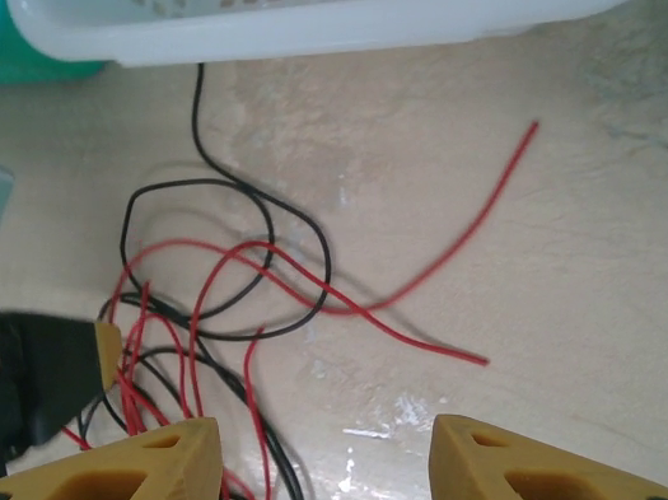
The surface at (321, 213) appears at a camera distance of 11.2 in.
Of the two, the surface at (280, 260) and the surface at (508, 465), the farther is the surface at (280, 260).
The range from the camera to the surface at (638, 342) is 9.3 in.
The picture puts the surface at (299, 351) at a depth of 11.3 in.
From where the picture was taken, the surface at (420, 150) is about 10.6 in away.
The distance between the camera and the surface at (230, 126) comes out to 11.9 in.
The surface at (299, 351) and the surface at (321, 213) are 3.2 in apart.
